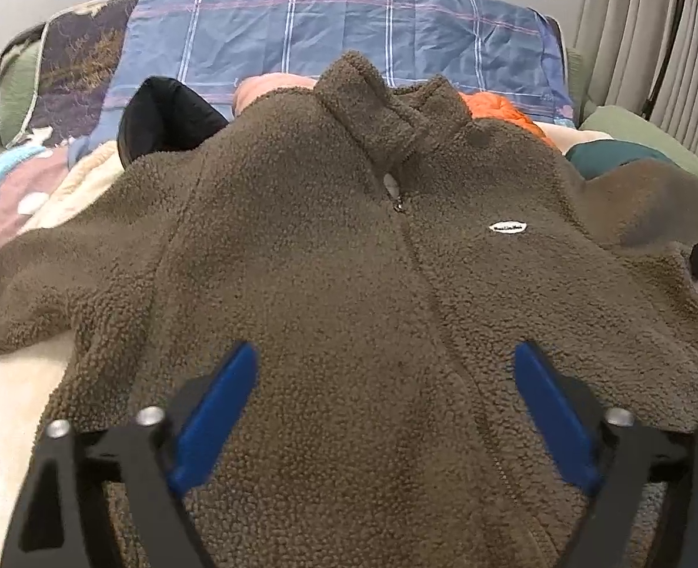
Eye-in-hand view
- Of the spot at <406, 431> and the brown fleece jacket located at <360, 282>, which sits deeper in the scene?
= brown fleece jacket located at <360, 282>
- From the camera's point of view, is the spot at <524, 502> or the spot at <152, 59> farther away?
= spot at <152, 59>
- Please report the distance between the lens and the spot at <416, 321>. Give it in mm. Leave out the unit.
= 253
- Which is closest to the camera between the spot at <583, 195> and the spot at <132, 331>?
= spot at <132, 331>
